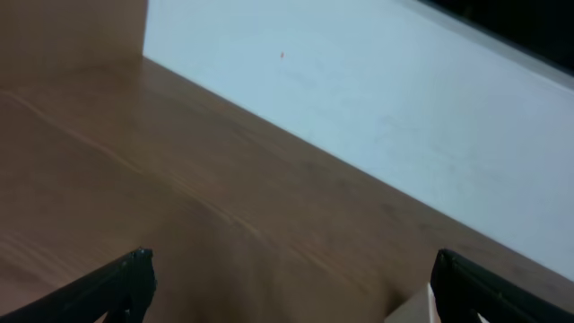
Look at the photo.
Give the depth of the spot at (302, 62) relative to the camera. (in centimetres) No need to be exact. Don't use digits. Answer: sixty-six centimetres
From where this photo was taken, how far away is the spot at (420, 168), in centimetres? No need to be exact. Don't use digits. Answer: seventy centimetres
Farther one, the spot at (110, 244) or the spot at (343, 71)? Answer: the spot at (343, 71)
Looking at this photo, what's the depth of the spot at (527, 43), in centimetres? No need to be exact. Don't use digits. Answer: fifty-four centimetres
